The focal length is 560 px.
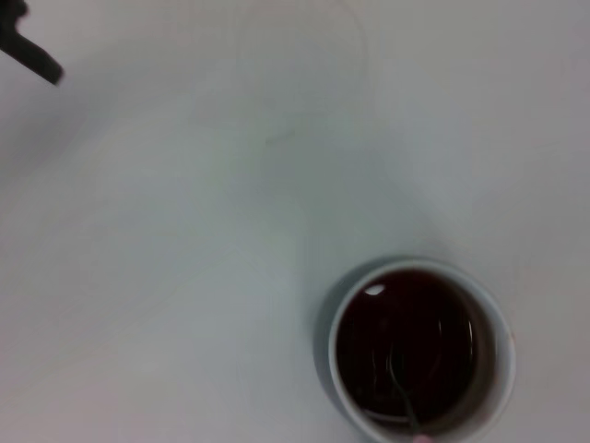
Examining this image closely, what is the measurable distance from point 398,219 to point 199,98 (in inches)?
5.61

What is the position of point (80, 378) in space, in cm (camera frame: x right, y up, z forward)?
(-12.6, -8.9, 32.2)

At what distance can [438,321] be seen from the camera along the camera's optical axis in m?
0.314

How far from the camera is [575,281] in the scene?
32.2 centimetres

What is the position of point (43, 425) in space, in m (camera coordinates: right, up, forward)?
(-0.145, -0.114, 0.318)

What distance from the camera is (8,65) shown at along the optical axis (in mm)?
352

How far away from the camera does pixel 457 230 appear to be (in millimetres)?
328

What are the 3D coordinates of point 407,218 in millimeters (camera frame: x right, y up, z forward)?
(63, 3, 330)

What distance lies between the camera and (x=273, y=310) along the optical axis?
0.325m

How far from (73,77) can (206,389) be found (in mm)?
207

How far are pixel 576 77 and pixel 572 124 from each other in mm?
30

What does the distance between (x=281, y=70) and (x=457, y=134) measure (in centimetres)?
11.4

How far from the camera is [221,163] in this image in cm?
33.9

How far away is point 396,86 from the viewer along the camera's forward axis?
343mm

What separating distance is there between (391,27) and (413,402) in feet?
0.734

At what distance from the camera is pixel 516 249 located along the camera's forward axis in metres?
0.326

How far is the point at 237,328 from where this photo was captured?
32.4 cm

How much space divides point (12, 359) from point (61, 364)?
29mm
